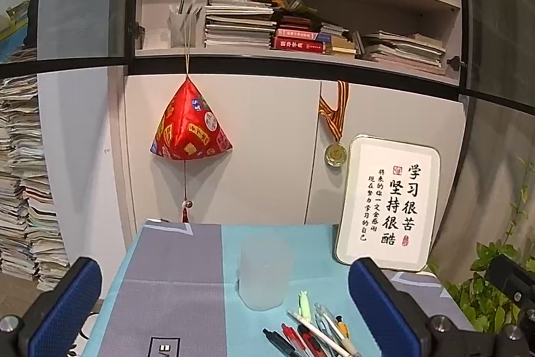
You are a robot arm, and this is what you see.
[request] is the frosted pen cup at <260, 283> over 5 centimeters wide
Reply YES or NO.
[reply] YES.
[request] How far away does the frosted pen cup at <260, 283> sit from the point where this was shot? No need to be exact. Tell me briefly.
[reply] About 39 centimeters.
